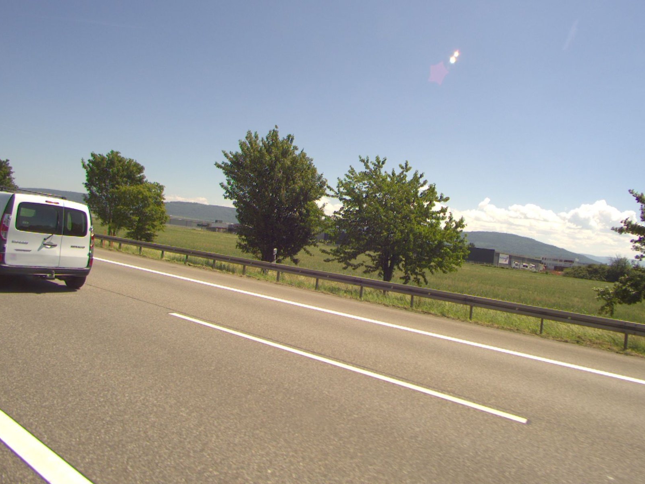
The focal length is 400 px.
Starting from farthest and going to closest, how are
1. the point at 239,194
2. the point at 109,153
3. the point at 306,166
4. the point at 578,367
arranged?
1. the point at 109,153
2. the point at 239,194
3. the point at 306,166
4. the point at 578,367

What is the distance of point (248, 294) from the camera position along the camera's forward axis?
38.2 feet

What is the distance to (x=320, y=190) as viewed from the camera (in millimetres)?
23970

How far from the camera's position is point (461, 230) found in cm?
1760

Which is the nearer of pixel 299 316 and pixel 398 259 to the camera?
pixel 299 316

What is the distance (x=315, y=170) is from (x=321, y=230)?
11.9 ft

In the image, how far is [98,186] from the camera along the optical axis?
3428cm

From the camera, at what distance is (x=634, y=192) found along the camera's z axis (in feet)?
40.9

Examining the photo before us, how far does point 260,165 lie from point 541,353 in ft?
58.4

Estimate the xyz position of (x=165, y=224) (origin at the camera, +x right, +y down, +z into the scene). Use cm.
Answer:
(-1325, -140, 3476)

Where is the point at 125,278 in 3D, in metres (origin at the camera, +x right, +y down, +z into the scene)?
(-5.76, 1.03, 12.03)

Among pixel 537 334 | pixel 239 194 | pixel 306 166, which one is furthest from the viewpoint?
pixel 239 194

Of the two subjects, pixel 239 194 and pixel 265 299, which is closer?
pixel 265 299

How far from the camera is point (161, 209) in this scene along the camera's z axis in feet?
111

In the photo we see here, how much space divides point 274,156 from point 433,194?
9.22m

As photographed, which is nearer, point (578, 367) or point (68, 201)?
point (578, 367)

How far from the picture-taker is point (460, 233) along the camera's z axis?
57.7 feet

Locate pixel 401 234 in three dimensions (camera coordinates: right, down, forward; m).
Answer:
(3.75, -0.34, 18.56)

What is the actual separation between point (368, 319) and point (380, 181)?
11493 mm

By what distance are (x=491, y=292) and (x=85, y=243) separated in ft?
120

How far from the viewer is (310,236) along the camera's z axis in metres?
23.3

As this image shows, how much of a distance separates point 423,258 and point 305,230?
7.90 meters

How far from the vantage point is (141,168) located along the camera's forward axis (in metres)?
35.8
